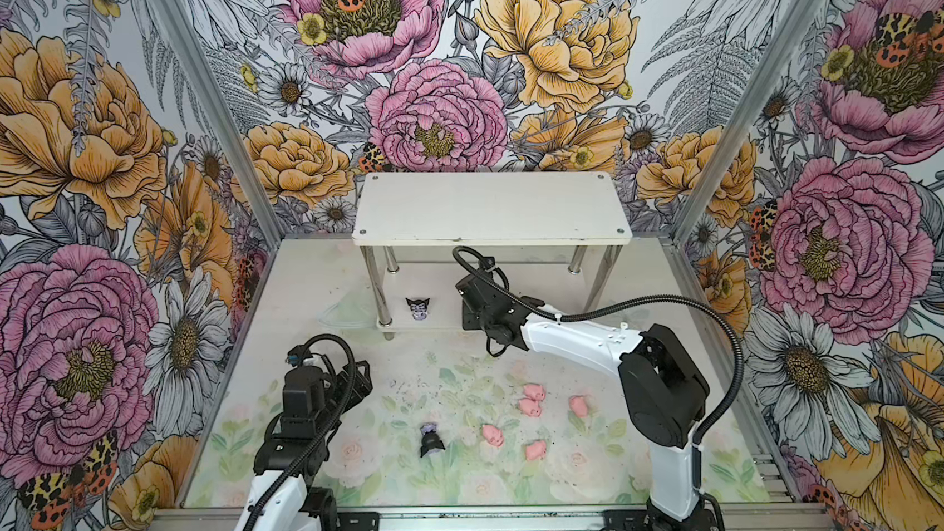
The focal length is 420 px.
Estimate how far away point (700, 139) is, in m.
1.047
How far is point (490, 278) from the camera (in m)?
0.729
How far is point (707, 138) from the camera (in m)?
1.046
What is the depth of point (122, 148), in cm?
69.7
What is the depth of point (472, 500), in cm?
79.2
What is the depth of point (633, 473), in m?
0.826
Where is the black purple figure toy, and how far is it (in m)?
(430, 441), 0.838 m
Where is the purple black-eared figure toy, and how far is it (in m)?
(419, 308), 0.927 m
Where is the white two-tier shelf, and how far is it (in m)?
(391, 212), 0.796 m
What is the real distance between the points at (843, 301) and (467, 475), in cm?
75.4
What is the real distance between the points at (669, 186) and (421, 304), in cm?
75.8
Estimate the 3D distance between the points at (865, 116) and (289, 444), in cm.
105.7
